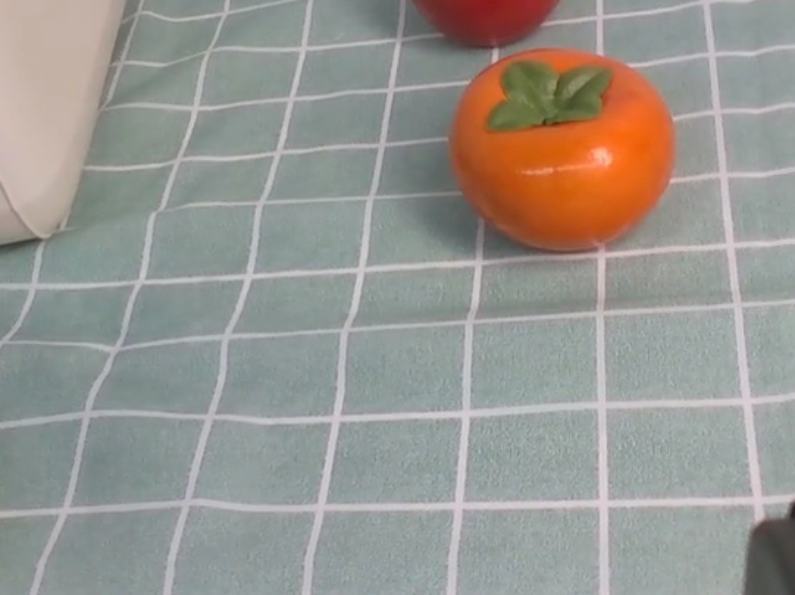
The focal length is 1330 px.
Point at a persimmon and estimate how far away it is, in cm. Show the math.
Position in the image: (565, 116)
Edges: (448, 149), (673, 149)
Apparent size = 673 - 448 = 225 px
Actual size ~ 8.3 cm
Distance = focal length * actual size / apparent size = 1330 * 8.3 / 225 = 49.1 cm
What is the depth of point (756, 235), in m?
0.51
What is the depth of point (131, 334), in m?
0.54
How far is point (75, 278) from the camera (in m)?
0.57
